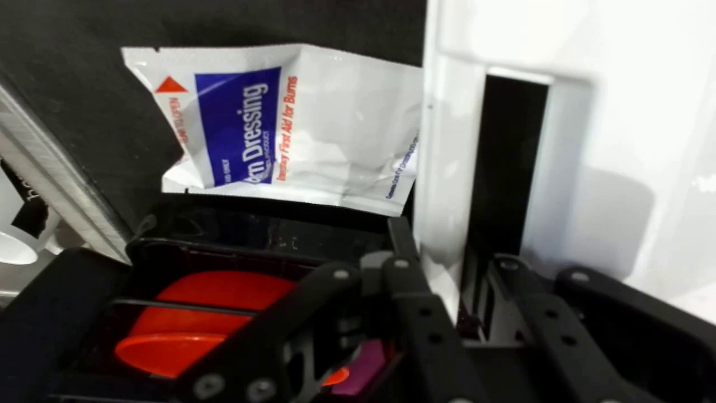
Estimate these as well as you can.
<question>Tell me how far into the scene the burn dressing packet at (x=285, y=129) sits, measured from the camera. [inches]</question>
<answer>Approx. 8.1 in</answer>
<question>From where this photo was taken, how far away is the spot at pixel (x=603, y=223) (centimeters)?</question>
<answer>Approx. 12.9 cm</answer>
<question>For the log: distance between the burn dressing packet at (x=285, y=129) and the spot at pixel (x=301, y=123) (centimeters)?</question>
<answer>Approx. 0.9 cm</answer>
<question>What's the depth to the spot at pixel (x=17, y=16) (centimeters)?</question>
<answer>Approx. 16.5 cm</answer>
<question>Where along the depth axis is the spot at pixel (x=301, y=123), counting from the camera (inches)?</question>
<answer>Approx. 8.0 in</answer>
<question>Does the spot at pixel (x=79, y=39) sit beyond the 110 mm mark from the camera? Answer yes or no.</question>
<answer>Yes</answer>
